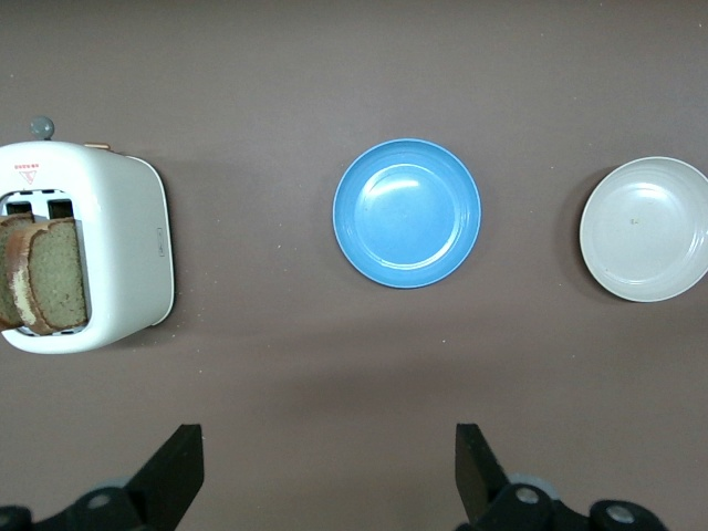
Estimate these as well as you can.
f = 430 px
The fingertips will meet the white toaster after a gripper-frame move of 246 millimeters left, 52 millimeters up and 315 millimeters forward.
